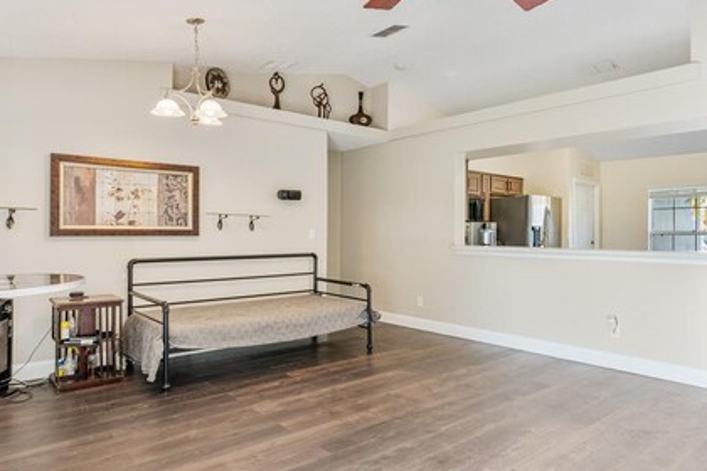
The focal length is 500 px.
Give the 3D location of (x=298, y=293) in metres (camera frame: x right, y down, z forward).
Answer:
(-0.59, 0.66, 5.81)

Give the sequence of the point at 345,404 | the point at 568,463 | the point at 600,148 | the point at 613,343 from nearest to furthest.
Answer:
1. the point at 568,463
2. the point at 345,404
3. the point at 613,343
4. the point at 600,148

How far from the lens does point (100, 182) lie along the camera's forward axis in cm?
467

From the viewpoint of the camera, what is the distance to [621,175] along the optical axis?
806cm

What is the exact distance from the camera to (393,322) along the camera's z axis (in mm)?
6513

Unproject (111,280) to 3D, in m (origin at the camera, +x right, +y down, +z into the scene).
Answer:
(-2.11, 0.40, 4.76)

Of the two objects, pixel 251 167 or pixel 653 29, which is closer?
pixel 653 29

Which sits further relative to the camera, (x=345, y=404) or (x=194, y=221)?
(x=194, y=221)

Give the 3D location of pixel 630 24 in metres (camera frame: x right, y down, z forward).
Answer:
(2.55, -1.94, 4.35)

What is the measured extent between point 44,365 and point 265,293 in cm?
200

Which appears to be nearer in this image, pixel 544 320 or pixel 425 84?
pixel 544 320

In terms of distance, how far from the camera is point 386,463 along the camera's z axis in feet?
8.63

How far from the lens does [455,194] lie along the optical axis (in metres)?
5.70

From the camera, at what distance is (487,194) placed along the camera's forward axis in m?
7.54

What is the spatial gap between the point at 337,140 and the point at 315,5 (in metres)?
2.87

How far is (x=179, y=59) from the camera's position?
15.8 ft

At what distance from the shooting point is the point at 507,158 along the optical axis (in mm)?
8010

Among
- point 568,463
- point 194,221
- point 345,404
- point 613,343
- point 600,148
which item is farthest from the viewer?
point 600,148

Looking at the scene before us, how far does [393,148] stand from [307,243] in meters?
1.71

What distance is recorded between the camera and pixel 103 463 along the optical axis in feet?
9.15

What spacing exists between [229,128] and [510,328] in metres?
3.59

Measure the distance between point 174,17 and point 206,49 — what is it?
91 cm

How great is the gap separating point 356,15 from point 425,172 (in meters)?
2.33
